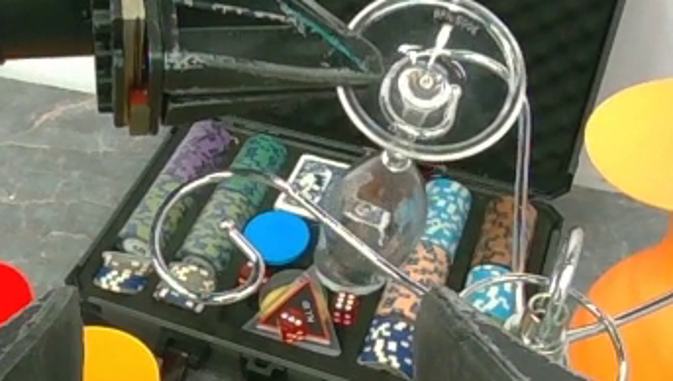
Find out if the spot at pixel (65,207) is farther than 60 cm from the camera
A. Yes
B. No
A. Yes

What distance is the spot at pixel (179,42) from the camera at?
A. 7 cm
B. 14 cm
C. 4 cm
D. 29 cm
D. 29 cm

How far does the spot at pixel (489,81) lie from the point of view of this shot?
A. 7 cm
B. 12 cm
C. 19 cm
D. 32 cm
D. 32 cm

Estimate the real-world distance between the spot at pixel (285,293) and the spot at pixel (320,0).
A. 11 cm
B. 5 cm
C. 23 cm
C. 23 cm

